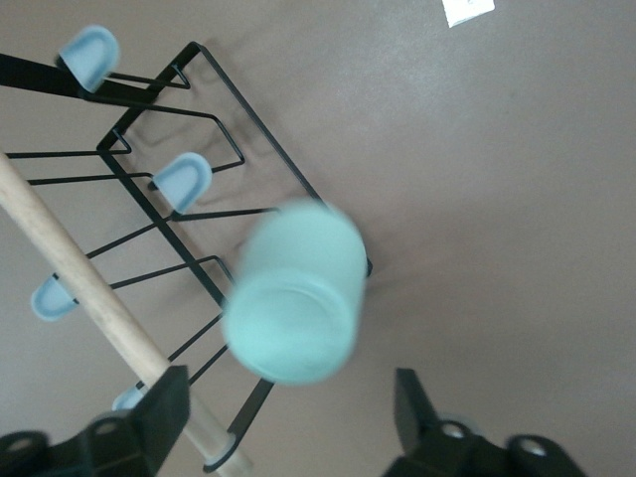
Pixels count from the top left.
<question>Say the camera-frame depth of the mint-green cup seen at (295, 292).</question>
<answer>18.2 cm</answer>
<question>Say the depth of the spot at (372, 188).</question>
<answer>30.1 cm</answer>
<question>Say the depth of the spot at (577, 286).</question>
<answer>28.3 cm</answer>
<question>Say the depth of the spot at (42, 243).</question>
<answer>15.5 cm</answer>
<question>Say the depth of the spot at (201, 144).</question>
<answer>32.5 cm</answer>
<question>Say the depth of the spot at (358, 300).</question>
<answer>20.4 cm</answer>
